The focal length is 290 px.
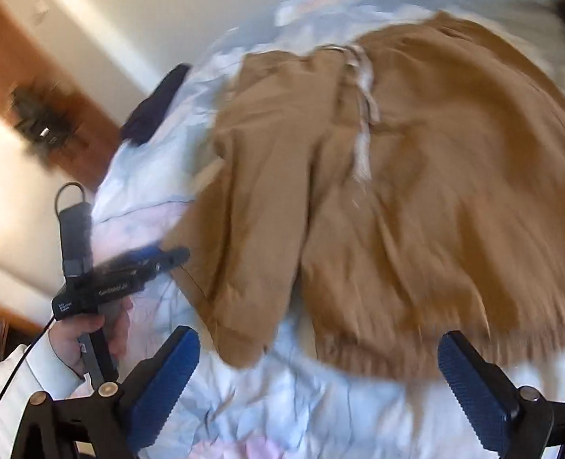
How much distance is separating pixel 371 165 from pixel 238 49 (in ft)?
1.607

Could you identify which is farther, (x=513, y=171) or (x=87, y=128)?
(x=87, y=128)

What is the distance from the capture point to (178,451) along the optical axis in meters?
0.253

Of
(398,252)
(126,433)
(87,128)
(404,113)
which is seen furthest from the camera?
(87,128)

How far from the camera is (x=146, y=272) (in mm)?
238

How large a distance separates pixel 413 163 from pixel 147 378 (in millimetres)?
268

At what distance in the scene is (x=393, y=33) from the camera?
0.334 m

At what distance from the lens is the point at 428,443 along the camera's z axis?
0.153m

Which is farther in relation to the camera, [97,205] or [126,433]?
[97,205]

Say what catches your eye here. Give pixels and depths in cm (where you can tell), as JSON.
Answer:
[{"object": "white drawstring", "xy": [363, 117], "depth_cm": 30.7}, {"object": "wooden door", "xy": [21, 74]}]

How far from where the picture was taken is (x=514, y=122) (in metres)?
0.203

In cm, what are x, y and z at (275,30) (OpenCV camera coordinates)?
(-2.8, -43.1, 53.1)

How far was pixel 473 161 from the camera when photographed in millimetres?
221

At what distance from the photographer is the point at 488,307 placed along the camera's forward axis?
0.168 meters

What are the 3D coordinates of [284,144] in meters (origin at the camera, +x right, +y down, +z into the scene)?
(0.001, -0.098, 0.329)

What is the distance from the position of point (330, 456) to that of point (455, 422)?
104 mm

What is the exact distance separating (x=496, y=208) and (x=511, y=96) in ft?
0.459

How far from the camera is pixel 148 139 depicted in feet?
2.226
